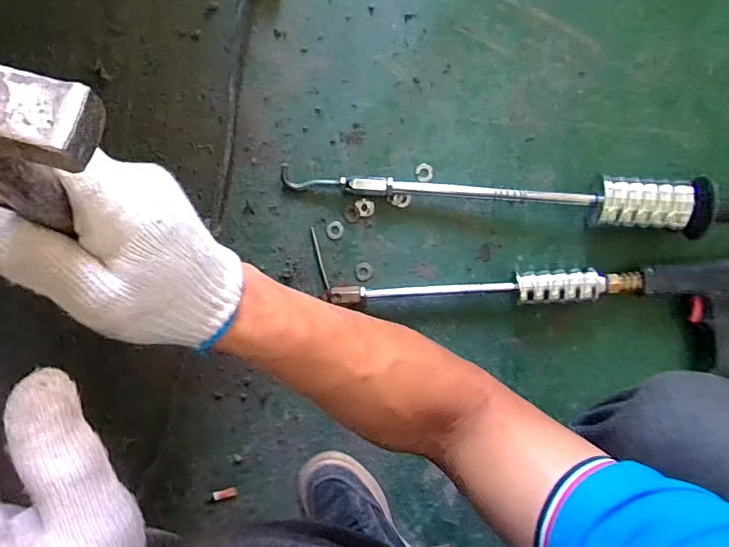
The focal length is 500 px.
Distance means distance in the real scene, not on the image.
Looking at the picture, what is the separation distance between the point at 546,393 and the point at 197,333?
51.8cm

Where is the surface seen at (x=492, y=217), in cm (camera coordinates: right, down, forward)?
(16.9, -7.4, 65.8)

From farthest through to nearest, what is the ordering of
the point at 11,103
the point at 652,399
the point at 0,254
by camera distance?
the point at 652,399 → the point at 0,254 → the point at 11,103

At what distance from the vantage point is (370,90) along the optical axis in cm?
67.1

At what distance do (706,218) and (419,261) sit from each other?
0.338 m

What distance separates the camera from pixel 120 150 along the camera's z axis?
2.293 ft

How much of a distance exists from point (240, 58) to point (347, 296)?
35.5 cm

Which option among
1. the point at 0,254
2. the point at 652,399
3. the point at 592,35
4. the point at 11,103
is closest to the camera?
the point at 11,103

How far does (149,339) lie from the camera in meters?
0.254

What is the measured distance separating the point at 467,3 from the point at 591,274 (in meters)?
0.386

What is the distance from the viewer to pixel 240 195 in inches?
27.00

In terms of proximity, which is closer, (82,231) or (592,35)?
(82,231)

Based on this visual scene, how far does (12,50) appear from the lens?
67.3 cm

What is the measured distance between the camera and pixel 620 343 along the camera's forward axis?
643 millimetres

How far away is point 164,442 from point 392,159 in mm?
514

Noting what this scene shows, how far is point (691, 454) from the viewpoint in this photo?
29.7 centimetres

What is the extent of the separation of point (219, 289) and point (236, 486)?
1.774 ft

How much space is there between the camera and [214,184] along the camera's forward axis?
68.2 centimetres

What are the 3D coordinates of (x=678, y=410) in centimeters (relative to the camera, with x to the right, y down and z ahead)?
(19.5, 8.5, 30.9)

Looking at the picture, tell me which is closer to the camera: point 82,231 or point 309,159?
point 82,231

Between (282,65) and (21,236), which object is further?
(282,65)

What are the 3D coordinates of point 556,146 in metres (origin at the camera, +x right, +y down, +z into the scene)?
(0.250, -0.165, 0.648)

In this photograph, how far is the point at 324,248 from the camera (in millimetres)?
683
